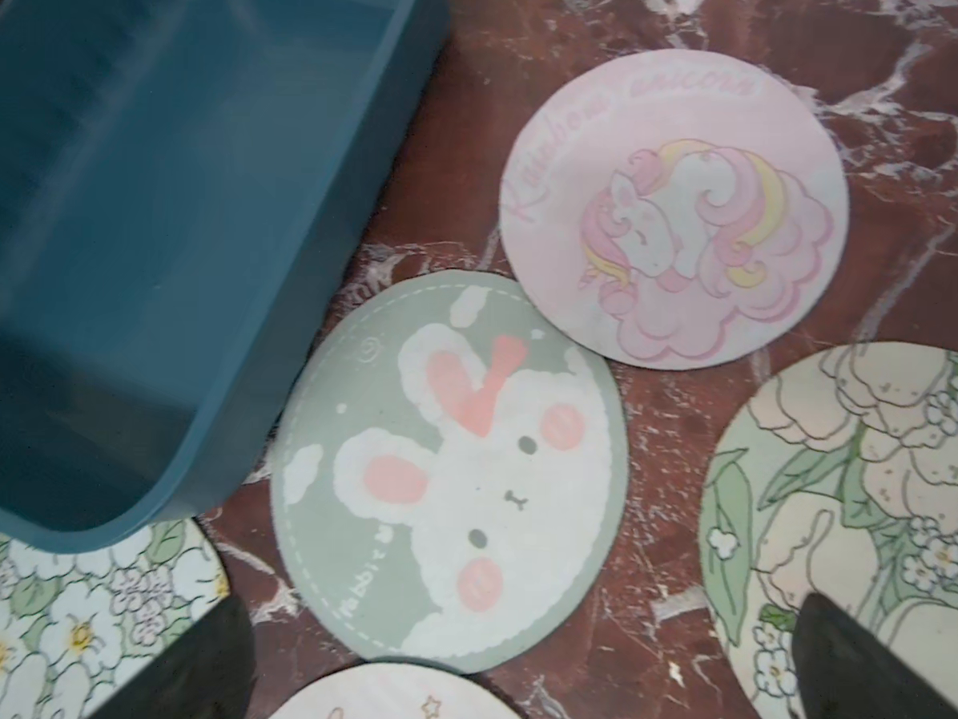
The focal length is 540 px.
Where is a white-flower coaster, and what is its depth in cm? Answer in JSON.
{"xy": [908, 489], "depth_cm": 23.4}
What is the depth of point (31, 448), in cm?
28.8
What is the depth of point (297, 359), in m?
0.269
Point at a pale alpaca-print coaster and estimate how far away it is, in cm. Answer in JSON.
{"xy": [673, 185], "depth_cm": 29.5}
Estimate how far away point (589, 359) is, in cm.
27.2
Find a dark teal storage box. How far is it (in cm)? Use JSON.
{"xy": [59, 315], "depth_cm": 32.0}
